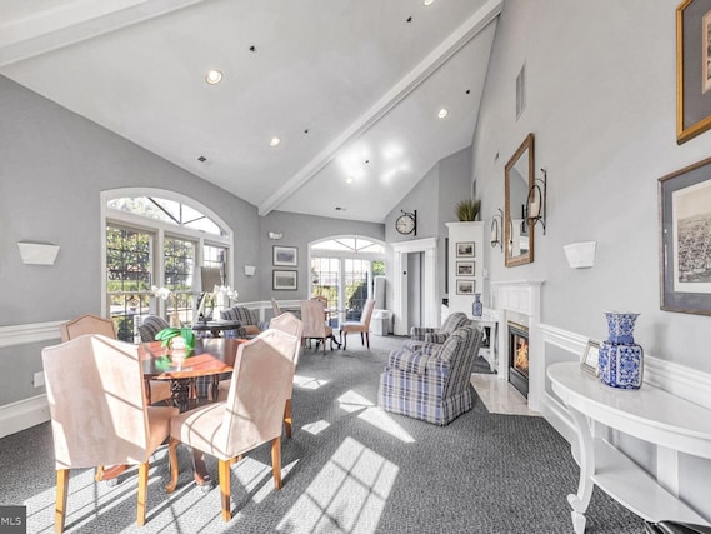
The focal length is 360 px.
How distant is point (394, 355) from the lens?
346 cm

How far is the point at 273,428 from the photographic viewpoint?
210cm

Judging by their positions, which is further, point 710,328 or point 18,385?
point 18,385

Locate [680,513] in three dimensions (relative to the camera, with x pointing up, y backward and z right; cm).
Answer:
(-105, -158, 138)

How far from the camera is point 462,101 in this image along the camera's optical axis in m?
5.86

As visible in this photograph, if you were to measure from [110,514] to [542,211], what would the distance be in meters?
3.89

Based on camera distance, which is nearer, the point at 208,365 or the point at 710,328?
the point at 710,328

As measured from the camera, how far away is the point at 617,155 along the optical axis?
225 cm

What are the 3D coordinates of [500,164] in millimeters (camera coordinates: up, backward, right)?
(1363, -4853, 1916)

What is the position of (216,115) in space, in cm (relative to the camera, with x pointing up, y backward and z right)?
(177, -412, -164)

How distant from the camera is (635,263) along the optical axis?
2052 millimetres

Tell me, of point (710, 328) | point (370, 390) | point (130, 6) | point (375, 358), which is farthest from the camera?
point (375, 358)

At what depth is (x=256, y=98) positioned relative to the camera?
4.11m

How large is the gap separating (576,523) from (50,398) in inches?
105

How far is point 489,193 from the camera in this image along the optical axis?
18.1ft

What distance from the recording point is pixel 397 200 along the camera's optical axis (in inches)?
328

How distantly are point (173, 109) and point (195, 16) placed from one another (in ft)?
3.63

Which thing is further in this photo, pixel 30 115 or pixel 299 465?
pixel 30 115

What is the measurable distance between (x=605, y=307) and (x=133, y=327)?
460 centimetres

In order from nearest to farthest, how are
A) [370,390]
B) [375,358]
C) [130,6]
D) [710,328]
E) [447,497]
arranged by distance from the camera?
[710,328], [447,497], [130,6], [370,390], [375,358]

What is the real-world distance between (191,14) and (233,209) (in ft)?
12.0

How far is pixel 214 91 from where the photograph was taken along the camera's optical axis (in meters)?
3.75

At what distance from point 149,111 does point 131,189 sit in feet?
2.92
